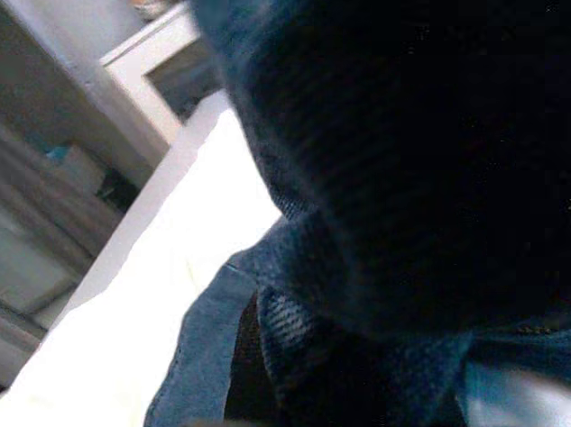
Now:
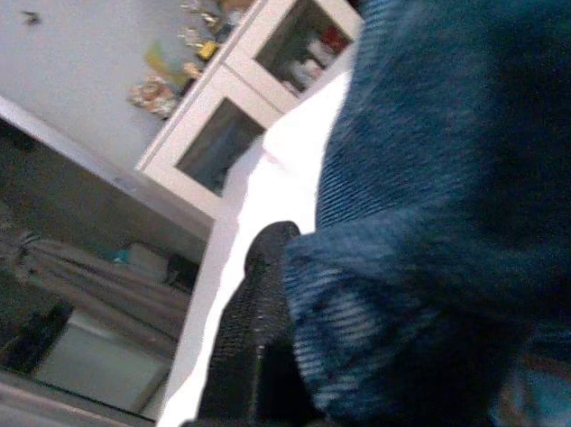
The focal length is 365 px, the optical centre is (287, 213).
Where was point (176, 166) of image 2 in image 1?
[147, 75]
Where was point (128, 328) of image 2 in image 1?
[42, 229]
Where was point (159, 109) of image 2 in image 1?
[145, 6]
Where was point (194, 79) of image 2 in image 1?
out of view
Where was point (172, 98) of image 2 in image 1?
[163, 1]
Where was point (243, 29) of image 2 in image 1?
out of view
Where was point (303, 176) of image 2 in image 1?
hidden
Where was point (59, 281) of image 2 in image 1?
out of view
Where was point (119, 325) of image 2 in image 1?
[33, 223]
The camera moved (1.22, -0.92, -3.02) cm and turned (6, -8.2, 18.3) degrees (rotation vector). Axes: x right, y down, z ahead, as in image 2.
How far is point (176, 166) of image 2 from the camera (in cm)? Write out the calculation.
In image 1: (147, 75)
Lens distortion: small
Without the rotation = (147, 75) rotated by (-6, 8.2, -18.3) degrees = (179, 161)
Shift in y = 161 - 166 = -5 px, too small to triangulate
Depth ≈ 100.1 cm
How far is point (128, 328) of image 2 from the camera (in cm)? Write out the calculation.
In image 1: (42, 229)
Lens distortion: small
Without the rotation = (42, 229) rotated by (-6, 8.2, -18.3) degrees = (129, 328)
Shift in x = 129 - 128 = 1 px, too small to triangulate
Depth ≈ 124.9 cm
